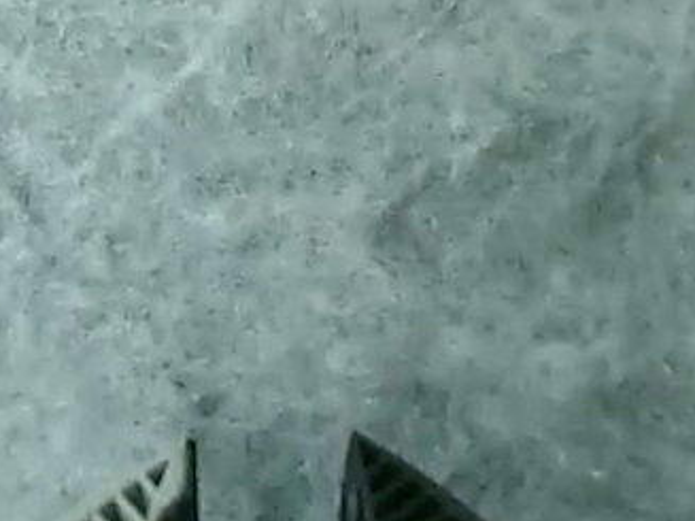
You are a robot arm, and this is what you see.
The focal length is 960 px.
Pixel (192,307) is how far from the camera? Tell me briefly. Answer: Maybe 0.153m.
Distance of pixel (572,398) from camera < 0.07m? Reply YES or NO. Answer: NO.
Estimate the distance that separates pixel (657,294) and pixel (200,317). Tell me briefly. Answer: 0.071m
